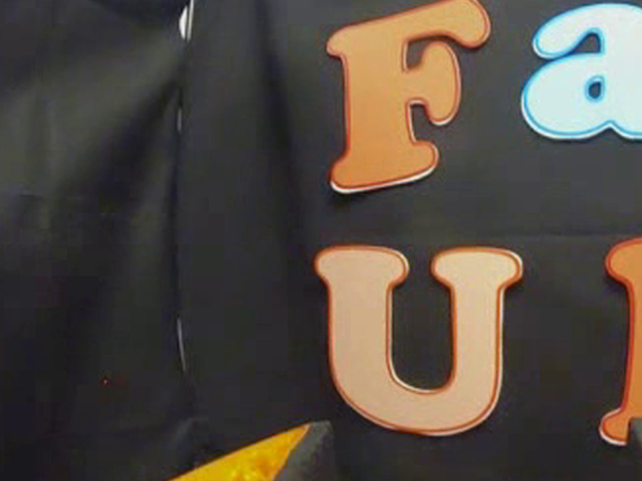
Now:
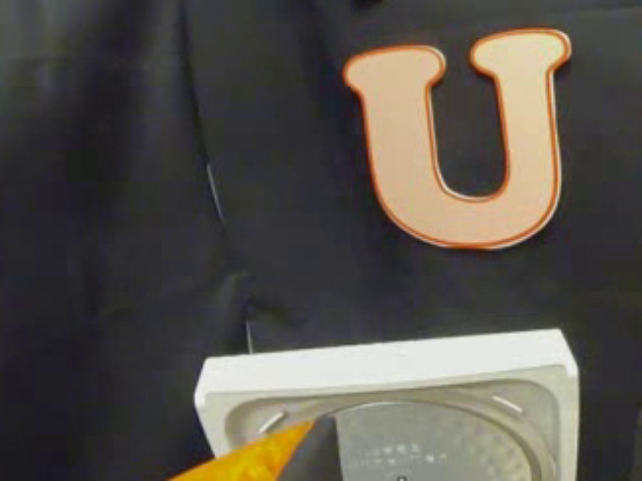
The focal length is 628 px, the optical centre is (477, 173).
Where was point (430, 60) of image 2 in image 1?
[394, 263]
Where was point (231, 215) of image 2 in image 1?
[192, 368]
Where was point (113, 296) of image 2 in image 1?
[72, 424]
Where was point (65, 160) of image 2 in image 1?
[49, 295]
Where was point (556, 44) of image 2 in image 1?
[510, 264]
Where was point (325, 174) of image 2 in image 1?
[287, 348]
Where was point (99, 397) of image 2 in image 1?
out of view
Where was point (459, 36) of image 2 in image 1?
[424, 245]
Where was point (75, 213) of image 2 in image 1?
[50, 344]
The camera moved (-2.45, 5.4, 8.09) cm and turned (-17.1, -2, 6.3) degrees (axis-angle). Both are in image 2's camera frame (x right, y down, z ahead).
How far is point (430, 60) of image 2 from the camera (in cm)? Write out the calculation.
Same point in image 1: (394, 263)
Lens distortion: too large to triangulate
Estimated depth: about 84.6 cm
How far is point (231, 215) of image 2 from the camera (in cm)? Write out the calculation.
Same point in image 1: (192, 368)
Lens distortion: too large to triangulate
Estimated depth: about 102.9 cm
